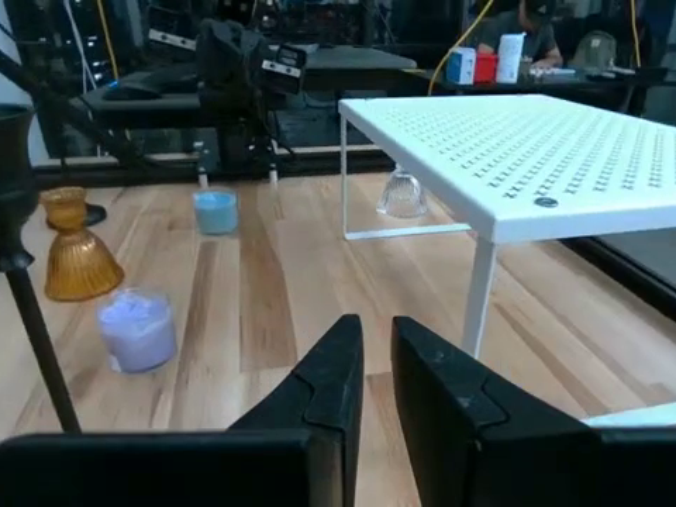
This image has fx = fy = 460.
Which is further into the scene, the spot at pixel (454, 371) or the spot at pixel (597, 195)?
the spot at pixel (597, 195)
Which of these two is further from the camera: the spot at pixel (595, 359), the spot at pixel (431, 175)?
the spot at pixel (595, 359)
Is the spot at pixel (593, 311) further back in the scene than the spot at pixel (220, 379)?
yes
